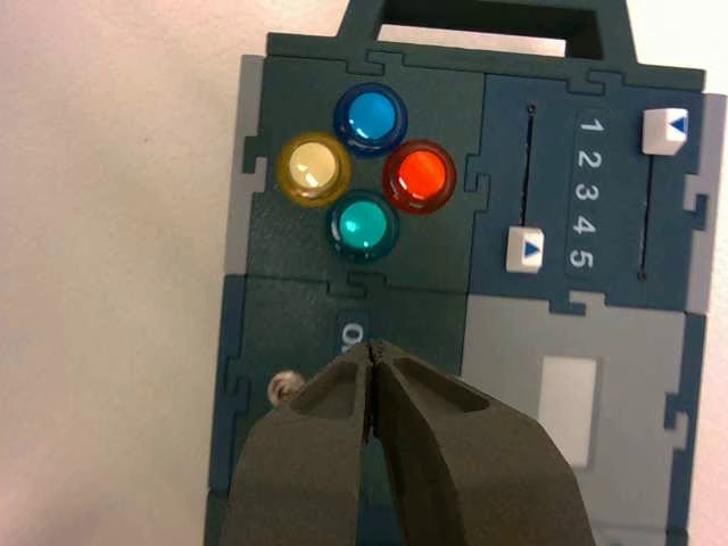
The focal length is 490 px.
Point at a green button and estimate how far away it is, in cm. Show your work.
Location: (363, 228)
Edge pixels: (362, 190), (362, 262)
Size in pixels = 262 - 190 = 72 px
True size ≈ 3.1 cm
Distance = focal length * true size / size in pixels = 490 * 3.1 / 72 = 21.1 cm
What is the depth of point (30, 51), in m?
0.306
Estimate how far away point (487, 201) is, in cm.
21.7
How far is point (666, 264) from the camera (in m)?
0.217
